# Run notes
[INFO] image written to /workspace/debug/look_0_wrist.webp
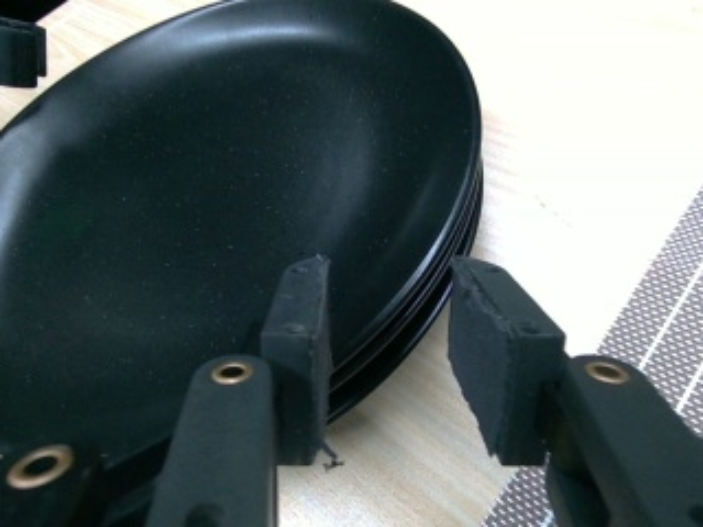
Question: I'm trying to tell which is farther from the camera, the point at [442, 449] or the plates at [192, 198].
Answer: the plates at [192, 198]

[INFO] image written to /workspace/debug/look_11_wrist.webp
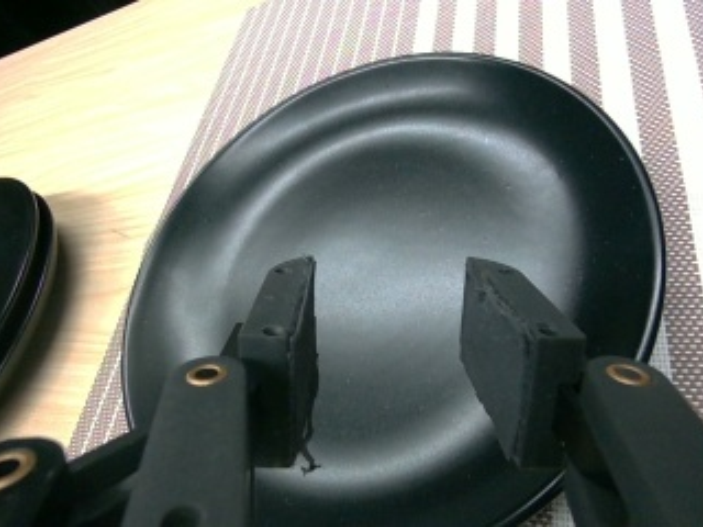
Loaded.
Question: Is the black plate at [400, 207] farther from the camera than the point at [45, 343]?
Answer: no

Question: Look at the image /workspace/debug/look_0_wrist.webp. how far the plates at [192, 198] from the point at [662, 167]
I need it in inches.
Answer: 7.4 in

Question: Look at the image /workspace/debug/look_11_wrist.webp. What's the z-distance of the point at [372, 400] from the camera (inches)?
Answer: 7.0 in

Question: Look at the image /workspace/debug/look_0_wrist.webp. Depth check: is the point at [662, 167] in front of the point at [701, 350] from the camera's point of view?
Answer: no

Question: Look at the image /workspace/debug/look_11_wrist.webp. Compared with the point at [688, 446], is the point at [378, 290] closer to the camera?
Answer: no

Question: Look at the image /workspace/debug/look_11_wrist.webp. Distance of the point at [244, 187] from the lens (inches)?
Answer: 9.8 in

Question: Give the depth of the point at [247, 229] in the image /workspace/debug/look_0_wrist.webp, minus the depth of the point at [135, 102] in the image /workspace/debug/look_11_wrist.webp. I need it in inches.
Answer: -7.4 in

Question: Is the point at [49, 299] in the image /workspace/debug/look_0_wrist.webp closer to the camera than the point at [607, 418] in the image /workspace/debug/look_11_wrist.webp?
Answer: no

